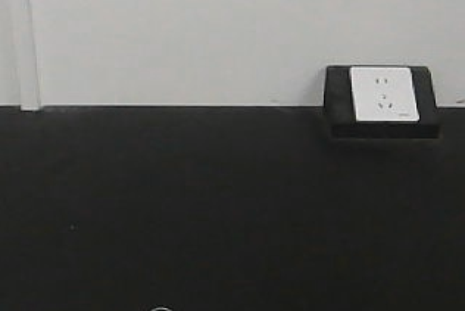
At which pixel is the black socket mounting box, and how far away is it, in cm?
(364, 102), 99.0 cm
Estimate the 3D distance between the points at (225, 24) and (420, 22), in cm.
27.4
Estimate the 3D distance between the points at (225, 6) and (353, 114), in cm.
23.1
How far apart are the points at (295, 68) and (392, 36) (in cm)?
14.5
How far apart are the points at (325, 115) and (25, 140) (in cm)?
42.1
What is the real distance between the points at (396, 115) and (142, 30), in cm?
37.4
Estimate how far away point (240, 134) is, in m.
1.013
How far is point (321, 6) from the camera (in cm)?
101.1
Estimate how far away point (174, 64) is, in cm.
105.4
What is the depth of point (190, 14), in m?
1.021
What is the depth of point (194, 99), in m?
1.078
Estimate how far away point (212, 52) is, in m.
1.045
